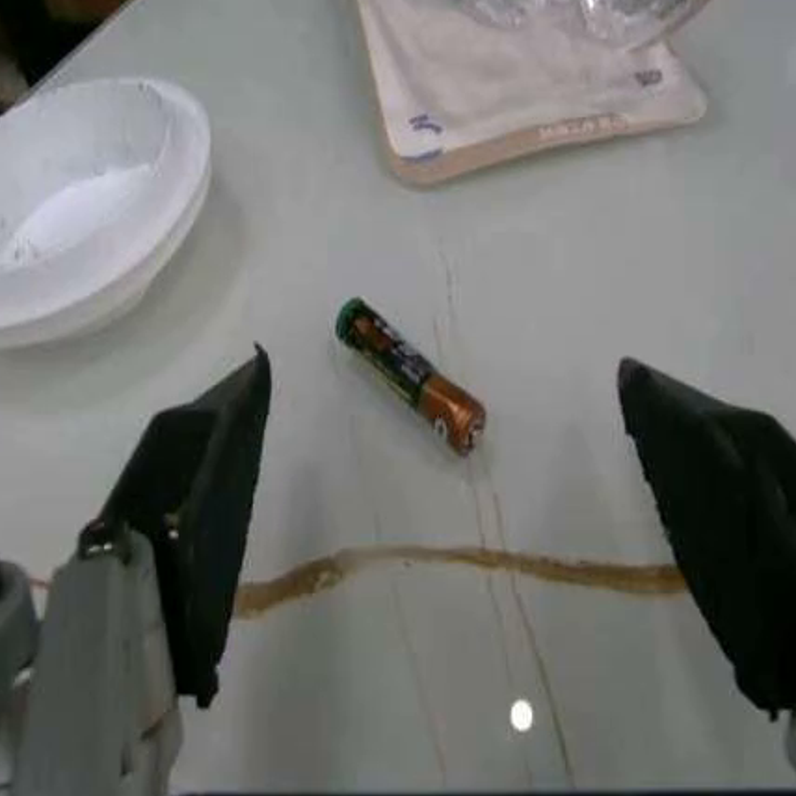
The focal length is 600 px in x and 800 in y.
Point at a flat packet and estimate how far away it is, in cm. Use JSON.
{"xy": [527, 51], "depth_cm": 21.7}
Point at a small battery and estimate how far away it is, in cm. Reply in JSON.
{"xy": [411, 374], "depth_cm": 13.7}
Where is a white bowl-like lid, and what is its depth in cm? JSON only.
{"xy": [53, 209], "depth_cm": 20.2}
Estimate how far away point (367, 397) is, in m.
0.146
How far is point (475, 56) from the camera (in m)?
0.218
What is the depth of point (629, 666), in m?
0.108
